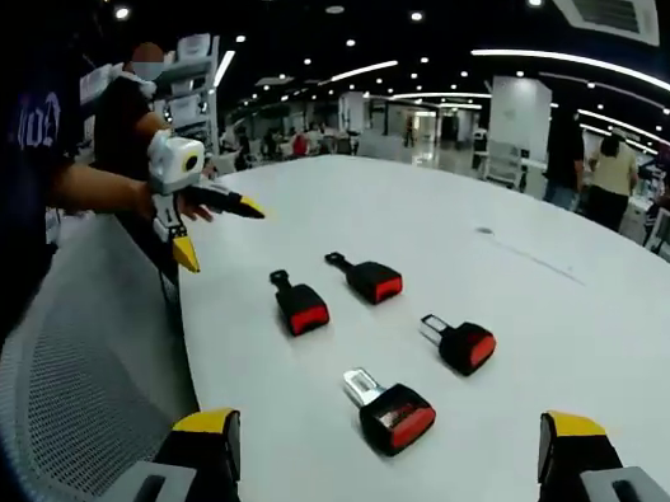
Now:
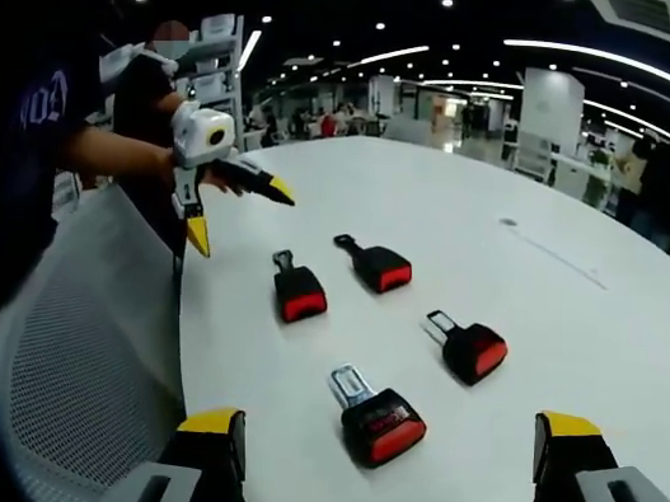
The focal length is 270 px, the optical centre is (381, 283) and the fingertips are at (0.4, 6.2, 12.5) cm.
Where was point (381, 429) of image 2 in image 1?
[397, 418]
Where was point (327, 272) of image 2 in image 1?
[324, 288]
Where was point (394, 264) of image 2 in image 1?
[386, 277]
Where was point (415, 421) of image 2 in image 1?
[426, 408]
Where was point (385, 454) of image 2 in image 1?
[403, 440]
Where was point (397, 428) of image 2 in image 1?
[411, 416]
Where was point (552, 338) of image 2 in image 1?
[535, 331]
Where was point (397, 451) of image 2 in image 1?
[413, 437]
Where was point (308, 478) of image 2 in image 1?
[335, 471]
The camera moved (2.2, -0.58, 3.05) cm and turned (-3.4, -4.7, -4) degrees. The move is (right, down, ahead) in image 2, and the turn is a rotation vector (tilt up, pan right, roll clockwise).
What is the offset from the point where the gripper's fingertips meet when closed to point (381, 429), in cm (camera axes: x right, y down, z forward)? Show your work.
Same point in image 1: (397, 418)
Lens distortion: large, but it has little effect on this depth
With the camera's turn undone = (397, 418) rotated by (3.4, 4.7, 4) degrees = (410, 401)
Disparity in x = 410 - 381 = 29 px
Pixels from centre = 410 - 381 = 29 px
Depth = (focal length × move right - pixels from centre × move ahead) / disparity = (270 × 2.2 - 29 × 3.05) / 29 = (594 - 88.45) / 29 = 505.55 / 29 = 17.4 cm
Right of the camera ≈ 0.0 cm
Down from the camera ≈ 10.4 cm
From the fingertips = (right, down, depth) - fingertips = (0.0, 10.4, 17.4) - (0.4, 6.2, 12.5) = (-0.4, 4.2, 4.9) cm
Between the fingers? no
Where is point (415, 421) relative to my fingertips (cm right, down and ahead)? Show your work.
Same point in image 1: (426, 408)
Lens distortion: large, but it has little effect on this depth
With the camera's turn undone = (426, 408) rotated by (3.4, 4.7, 4) degrees = (439, 394)
Disparity in y = 394 - 421 = -27 px
Pixels from centre = 394 - 283 = 111 px
Depth = (focal length × move down - pixels from centre × move ahead) / disparity = (270 × (-0.58) - 111 × 3.05) / (-27) = (-156.6 - 338.55) / (-27) = -495.15 / (-27) = 18.3 cm
Right of the camera ≈ 2.6 cm
Down from the camera ≈ 10.3 cm
From the fingertips = (right, down, depth) - fingertips = (2.6, 10.3, 18.3) - (0.4, 6.2, 12.5) = (2.2, 4.1, 5.8) cm
Between the fingers? no
